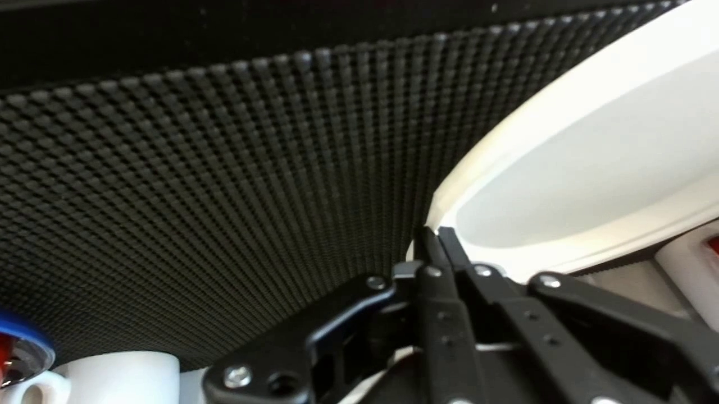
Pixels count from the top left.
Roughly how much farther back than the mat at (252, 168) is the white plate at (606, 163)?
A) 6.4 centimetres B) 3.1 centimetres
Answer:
B) 3.1 centimetres
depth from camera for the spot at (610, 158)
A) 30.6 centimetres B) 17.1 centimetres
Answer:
B) 17.1 centimetres
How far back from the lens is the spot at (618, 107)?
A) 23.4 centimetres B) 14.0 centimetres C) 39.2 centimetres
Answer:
B) 14.0 centimetres
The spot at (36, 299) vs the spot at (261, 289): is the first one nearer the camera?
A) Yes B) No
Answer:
A) Yes
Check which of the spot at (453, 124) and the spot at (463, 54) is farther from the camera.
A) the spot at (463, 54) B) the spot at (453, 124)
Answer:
B) the spot at (453, 124)
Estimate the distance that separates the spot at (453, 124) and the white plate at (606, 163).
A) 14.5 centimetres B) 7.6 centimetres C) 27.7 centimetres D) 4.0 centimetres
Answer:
B) 7.6 centimetres
